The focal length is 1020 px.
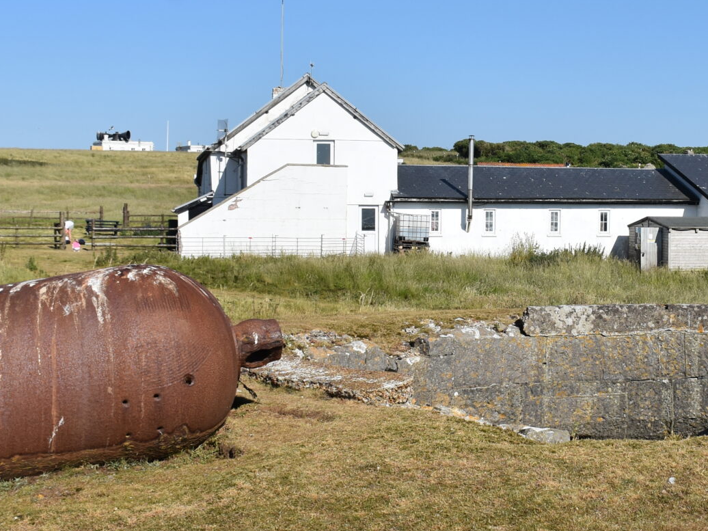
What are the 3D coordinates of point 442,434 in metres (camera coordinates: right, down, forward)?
(0.74, 1.38, 8.46)

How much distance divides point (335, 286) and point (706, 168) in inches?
864

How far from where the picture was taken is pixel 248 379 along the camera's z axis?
36.5ft

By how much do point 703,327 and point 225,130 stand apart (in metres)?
29.1

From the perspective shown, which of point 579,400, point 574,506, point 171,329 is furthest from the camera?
point 579,400

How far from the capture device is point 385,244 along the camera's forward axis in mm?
35272

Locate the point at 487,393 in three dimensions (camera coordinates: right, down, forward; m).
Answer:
(1.76, 1.67, 13.41)

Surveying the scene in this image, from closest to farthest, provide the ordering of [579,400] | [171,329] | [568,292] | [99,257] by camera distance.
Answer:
[171,329] < [579,400] < [568,292] < [99,257]

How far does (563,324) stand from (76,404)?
850 cm

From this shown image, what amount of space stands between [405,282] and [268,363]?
11.2 m

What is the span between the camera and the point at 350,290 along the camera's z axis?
70.0 ft

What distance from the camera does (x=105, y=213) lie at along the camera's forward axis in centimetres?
5659

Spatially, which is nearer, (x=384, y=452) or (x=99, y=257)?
(x=384, y=452)

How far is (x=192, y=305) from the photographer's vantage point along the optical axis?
298 inches

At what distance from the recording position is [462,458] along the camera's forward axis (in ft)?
25.1

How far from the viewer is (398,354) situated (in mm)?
13112

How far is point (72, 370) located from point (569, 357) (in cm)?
807

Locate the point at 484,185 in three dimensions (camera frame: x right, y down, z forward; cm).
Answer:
(462, -282, 3596)

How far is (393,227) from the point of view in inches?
1390

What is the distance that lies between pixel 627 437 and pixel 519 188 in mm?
23214

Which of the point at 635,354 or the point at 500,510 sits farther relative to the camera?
the point at 635,354

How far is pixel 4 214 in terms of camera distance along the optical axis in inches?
2185

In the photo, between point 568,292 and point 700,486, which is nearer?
point 700,486
